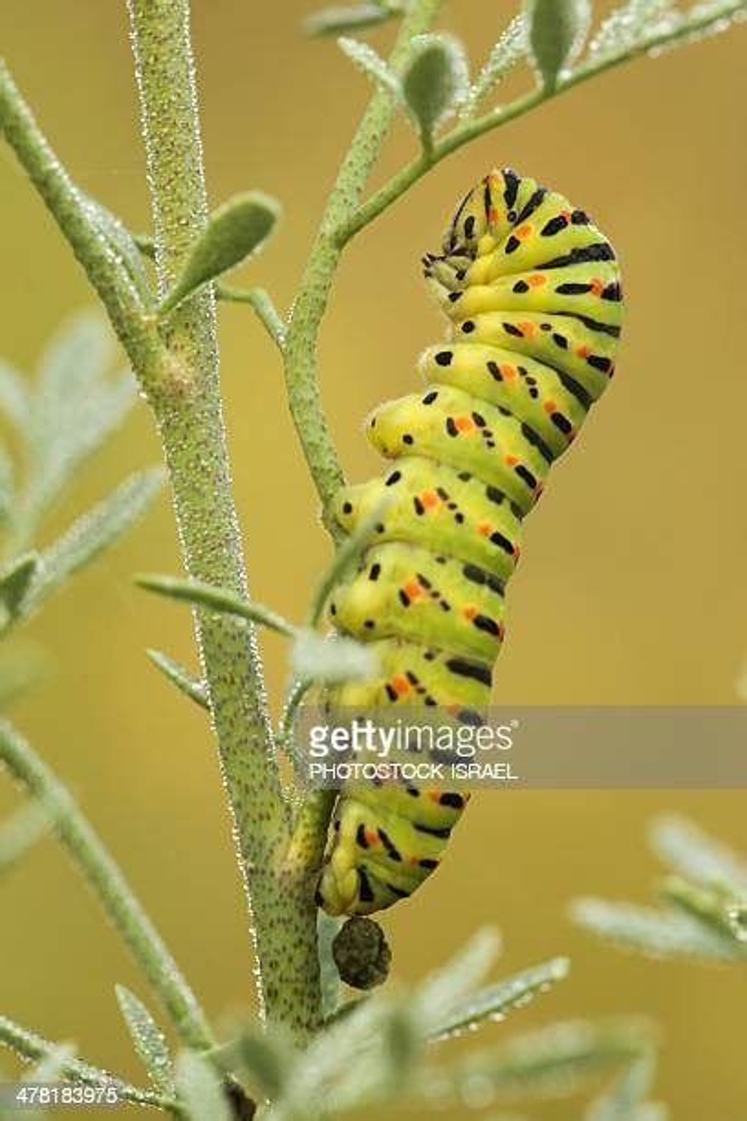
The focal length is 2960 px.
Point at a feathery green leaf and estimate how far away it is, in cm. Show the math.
Location: (652, 931)
Opposite edges: (570, 909), (740, 955)
Size in the image = sqrt((740 - 570)^2 + (955 - 909)^2) = 176 px
True size ≈ 1.0 cm
Depth = focal length * true size / size in the image = 2960 * 1.0 / 176 = 16.8 cm
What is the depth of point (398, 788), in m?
0.210
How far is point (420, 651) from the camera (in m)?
0.213
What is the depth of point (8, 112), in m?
0.172
